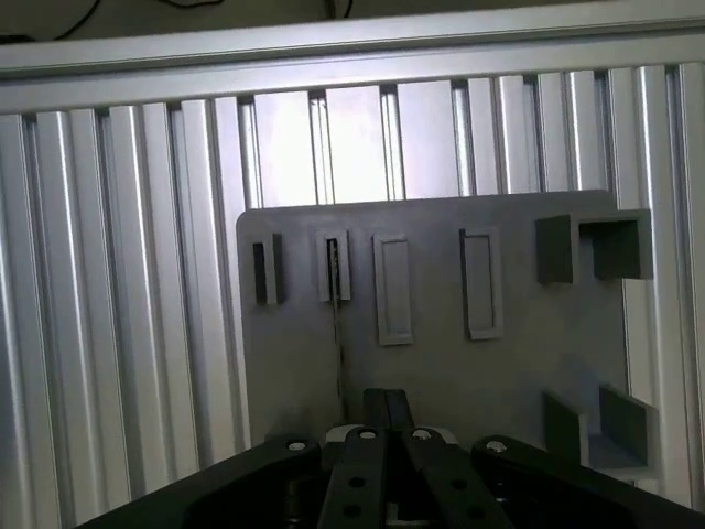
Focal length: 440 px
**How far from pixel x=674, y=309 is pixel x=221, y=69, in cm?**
Around 29.2 cm.

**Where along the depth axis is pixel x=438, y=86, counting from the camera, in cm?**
Around 23.9 cm.

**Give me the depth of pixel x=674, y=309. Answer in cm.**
Around 24.4 cm.

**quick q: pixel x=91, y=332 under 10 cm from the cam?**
No.

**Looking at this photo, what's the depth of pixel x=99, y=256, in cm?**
Around 23.8 cm.

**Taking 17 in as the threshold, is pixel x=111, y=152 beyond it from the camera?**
No.

